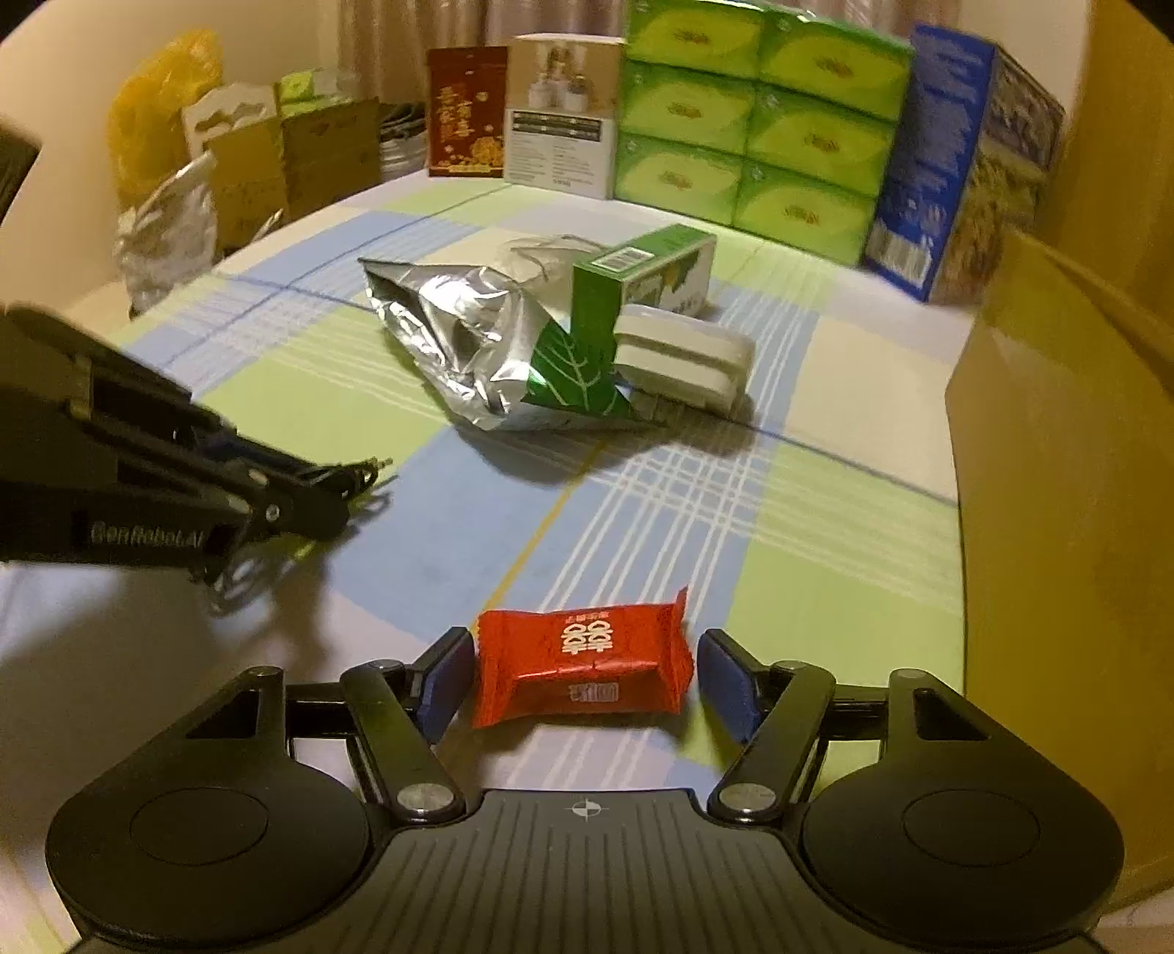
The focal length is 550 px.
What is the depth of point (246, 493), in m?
0.13
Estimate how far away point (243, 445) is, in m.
0.16
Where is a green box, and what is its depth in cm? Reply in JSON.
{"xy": [805, 133], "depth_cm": 38.0}
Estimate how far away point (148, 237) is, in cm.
73.4
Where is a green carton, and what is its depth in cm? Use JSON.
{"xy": [674, 104], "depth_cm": 41.3}
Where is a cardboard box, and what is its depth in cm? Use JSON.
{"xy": [980, 127], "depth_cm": 28.4}
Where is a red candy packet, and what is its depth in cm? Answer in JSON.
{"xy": [609, 657], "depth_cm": 12.7}
